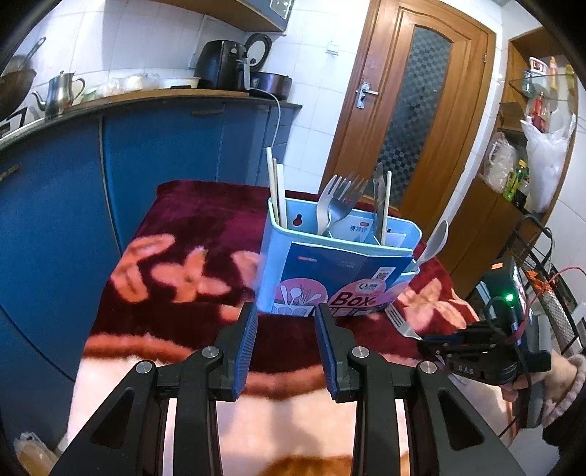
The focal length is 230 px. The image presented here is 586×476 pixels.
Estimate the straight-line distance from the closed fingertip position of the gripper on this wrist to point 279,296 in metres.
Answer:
0.093

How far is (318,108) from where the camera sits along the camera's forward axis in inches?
48.52

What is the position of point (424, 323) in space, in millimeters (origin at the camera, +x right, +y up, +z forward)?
(197, -105, 271)

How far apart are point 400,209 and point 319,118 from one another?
807mm

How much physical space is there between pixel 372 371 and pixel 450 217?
1564mm

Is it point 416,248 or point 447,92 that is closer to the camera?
point 416,248

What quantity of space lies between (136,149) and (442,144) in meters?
1.530

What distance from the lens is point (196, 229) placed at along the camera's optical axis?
33.2 cm

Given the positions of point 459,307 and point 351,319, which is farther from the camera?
point 459,307

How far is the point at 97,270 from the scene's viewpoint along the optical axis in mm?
434

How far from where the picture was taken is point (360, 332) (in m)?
0.246

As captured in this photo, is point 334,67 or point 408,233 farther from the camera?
point 334,67

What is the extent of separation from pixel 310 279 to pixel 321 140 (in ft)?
4.516

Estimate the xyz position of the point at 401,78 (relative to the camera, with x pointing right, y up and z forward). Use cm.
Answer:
(67.4, 102.1, 91.8)

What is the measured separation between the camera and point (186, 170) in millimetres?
651

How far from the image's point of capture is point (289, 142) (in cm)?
141.9

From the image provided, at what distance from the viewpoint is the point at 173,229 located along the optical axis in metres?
0.319

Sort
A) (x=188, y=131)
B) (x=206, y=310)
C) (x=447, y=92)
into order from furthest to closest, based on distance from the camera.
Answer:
(x=447, y=92) → (x=188, y=131) → (x=206, y=310)

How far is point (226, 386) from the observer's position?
2.50 inches

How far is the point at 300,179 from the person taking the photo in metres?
1.540

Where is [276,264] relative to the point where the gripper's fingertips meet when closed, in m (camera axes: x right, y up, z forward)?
(-0.010, 0.022, 0.069)

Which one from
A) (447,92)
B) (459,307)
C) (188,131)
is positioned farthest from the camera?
(447,92)

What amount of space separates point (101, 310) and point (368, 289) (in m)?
0.299

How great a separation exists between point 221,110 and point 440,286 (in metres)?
0.820

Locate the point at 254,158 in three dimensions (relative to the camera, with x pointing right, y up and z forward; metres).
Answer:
(-0.169, 0.466, 1.069)

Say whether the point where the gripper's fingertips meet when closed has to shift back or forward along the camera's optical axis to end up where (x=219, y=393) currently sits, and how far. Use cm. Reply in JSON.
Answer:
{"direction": "back", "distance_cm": 6.7}

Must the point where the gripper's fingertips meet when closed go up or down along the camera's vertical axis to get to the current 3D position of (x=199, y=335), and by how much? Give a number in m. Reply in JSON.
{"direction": "down", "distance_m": 0.050}
